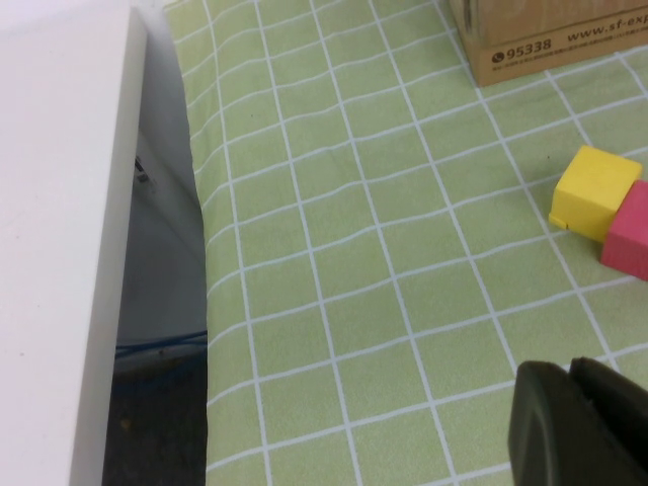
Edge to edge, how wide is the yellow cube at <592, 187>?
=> 34 millimetres
